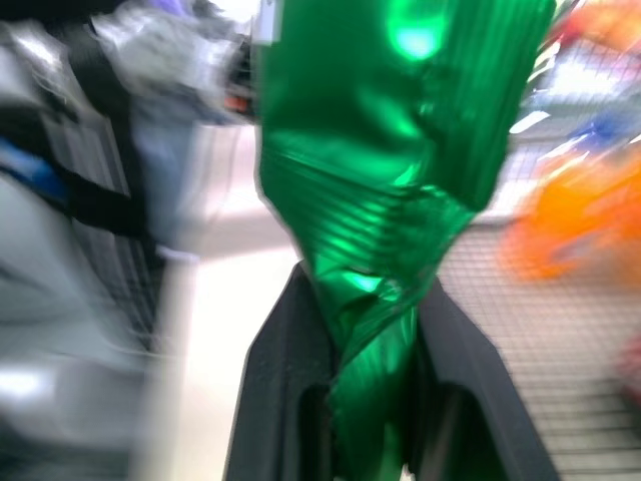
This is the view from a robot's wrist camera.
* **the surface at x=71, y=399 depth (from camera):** 37.0 cm
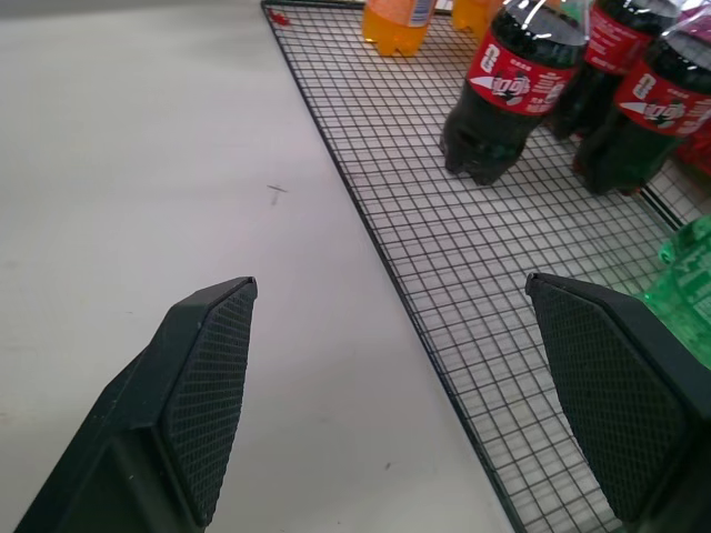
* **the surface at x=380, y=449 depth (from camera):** 20.2 cm
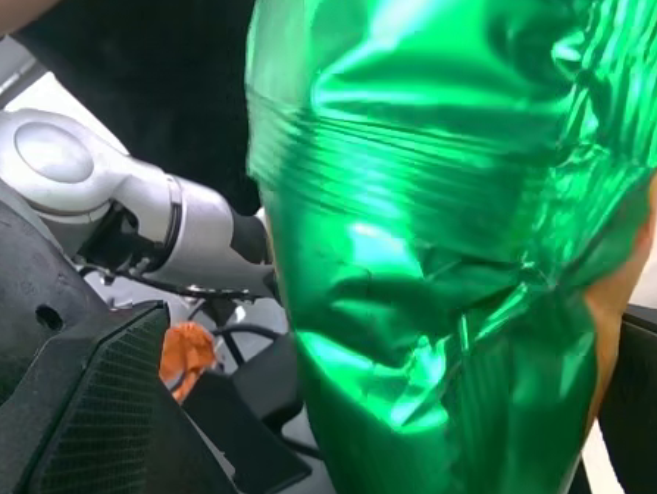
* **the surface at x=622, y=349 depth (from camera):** 8.2 cm
